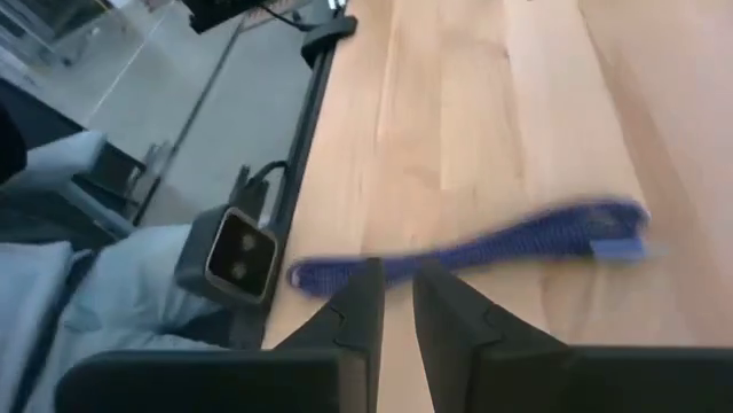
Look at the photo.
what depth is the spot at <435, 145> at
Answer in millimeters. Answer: About 231 millimeters.
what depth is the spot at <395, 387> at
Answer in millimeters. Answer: About 165 millimeters.
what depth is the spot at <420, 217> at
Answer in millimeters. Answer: About 208 millimeters.
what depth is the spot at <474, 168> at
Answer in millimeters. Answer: About 209 millimeters.
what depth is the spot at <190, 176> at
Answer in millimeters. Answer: About 1953 millimeters.
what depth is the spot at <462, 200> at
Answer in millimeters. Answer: About 201 millimeters.
